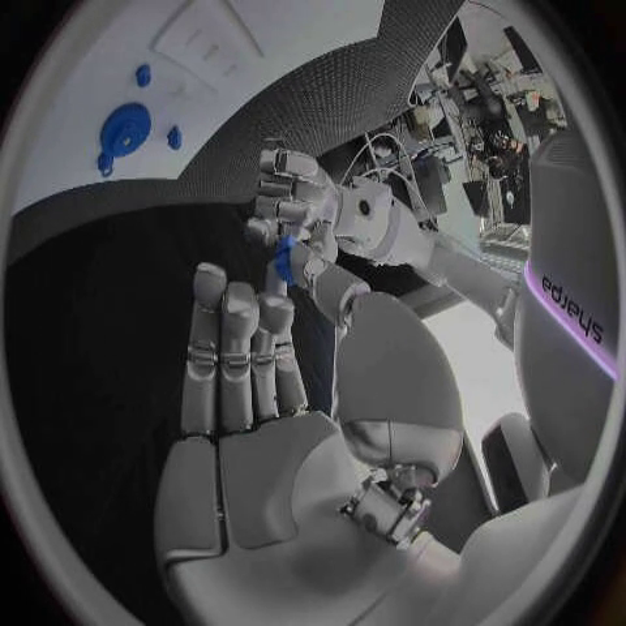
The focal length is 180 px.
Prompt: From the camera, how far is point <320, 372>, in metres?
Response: It's roughly 2.055 metres from the lens.

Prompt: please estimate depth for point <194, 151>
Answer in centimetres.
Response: I'd estimate 21.5 centimetres.

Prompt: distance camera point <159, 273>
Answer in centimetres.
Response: Estimated at 57.3 centimetres.

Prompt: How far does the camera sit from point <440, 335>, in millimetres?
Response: About 2135 millimetres.

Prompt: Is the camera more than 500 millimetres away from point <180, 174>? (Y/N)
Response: N

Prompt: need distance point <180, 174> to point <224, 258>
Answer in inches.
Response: 31.9 inches or so.

